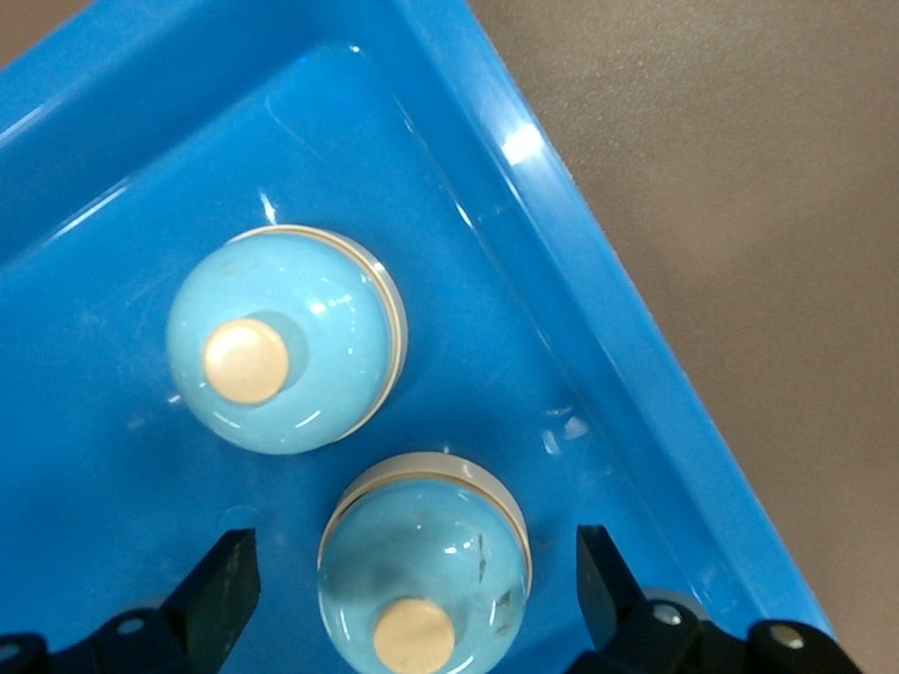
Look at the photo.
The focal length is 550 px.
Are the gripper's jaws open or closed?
Open
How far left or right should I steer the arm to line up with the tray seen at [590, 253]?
right by 0.044 m
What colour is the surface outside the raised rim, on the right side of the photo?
Brown
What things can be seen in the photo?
Two round, domed objects with knobs on top sit in a tray on a plain surface, with two gripper jaws at the bottom edge.
